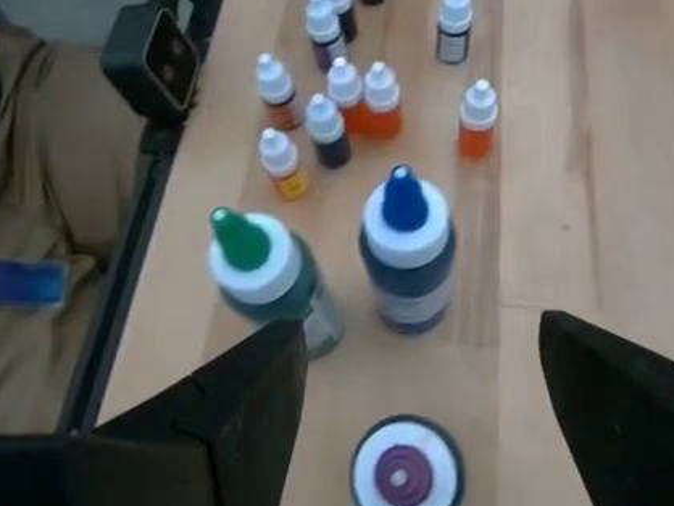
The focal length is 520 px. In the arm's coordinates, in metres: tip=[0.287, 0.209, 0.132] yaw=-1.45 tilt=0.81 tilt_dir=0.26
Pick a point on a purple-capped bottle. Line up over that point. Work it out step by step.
Purple-capped bottle: at (407, 469)
Spot straight below the gripper: (443, 411)
Offset right in the image: about -0.008 m
Offset up in the image: about -0.026 m
Image right, in the arm's axes = (cos(yaw), sin(yaw)) = (cos(-1.45), sin(-1.45)) = (0.121, -0.993)
Image up, in the arm's axes = (-sin(yaw), cos(yaw)) = (0.993, 0.121)
Move = offset right * image right + offset up * image up = -0.008 * (0.121, -0.993) + (-0.026) * (0.993, 0.121) = (-0.027, 0.005) m
Target = tip + move = (0.287, 0.209) + (-0.027, 0.005) = (0.260, 0.214) m
Length of the move = sqrt((-0.027)^2 + 0.005^2) = 0.027 m
Already lined up (within 0.02 m)? 0.027 >= 0.02, so no
